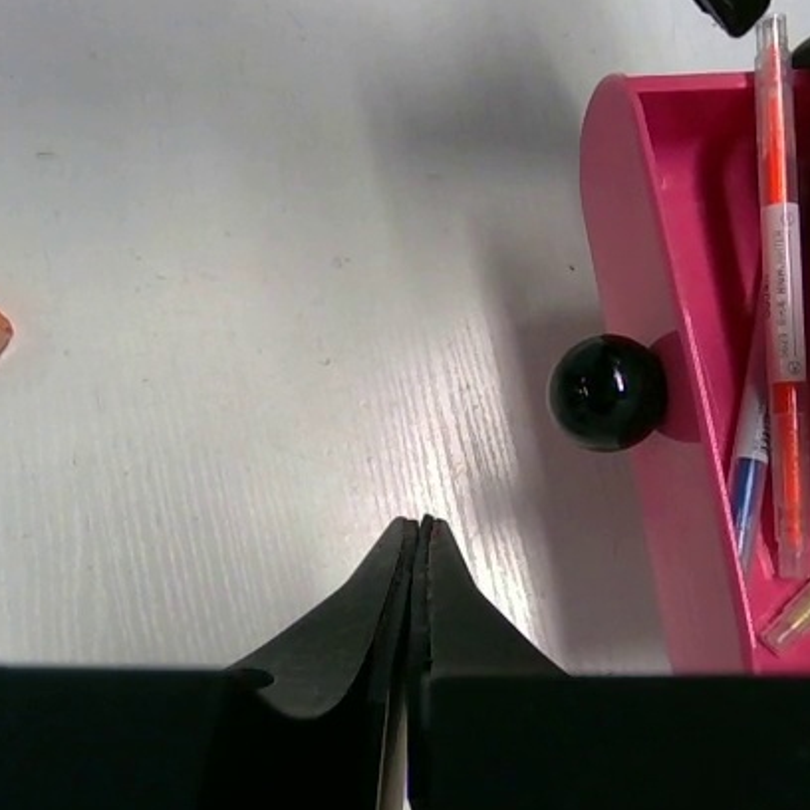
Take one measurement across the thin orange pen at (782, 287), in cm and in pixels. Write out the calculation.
Real size: about 15.2 cm
Endpoints: (770, 16), (795, 578)
Apparent size = sqrt((795 - 770)^2 + (578 - 16)^2) = 563 px
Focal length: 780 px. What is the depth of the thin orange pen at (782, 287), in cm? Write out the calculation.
Depth = focal length * real size / apparent size = 780 * 15.2 / 563 = 21.1 cm
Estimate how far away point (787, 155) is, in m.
0.208
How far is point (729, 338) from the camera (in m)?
0.226
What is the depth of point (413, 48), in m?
0.331
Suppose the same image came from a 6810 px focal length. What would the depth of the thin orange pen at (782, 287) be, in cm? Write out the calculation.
Depth = focal length * real size / apparent size = 6810 * 15.2 / 563 = 183.9 cm
